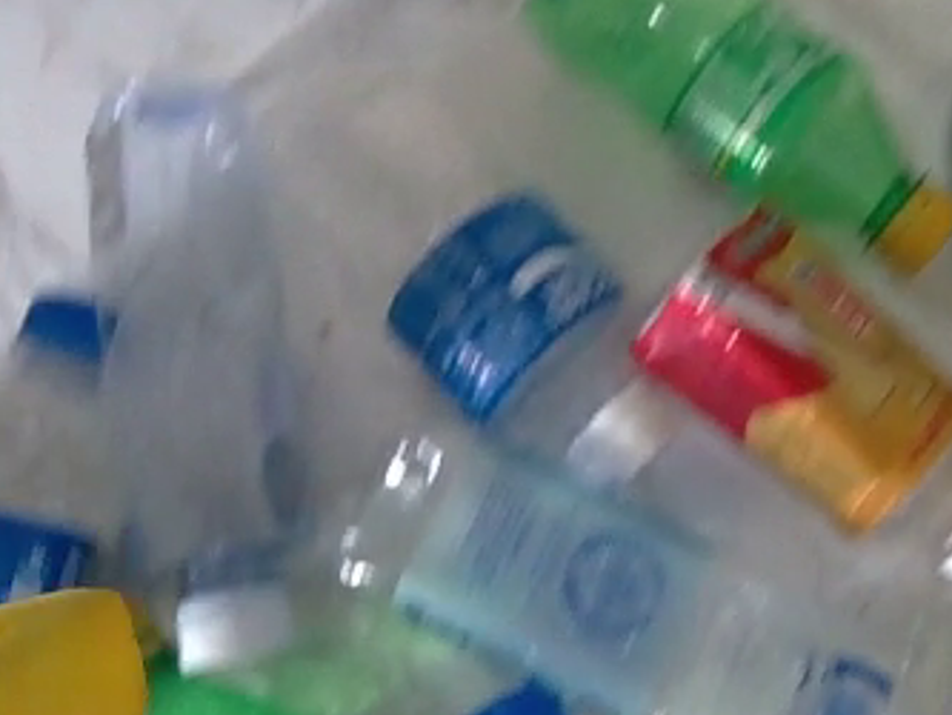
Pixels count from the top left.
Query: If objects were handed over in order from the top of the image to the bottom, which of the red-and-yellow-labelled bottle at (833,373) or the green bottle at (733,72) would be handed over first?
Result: the green bottle
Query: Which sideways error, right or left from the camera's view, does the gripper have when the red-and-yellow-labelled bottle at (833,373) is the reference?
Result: left
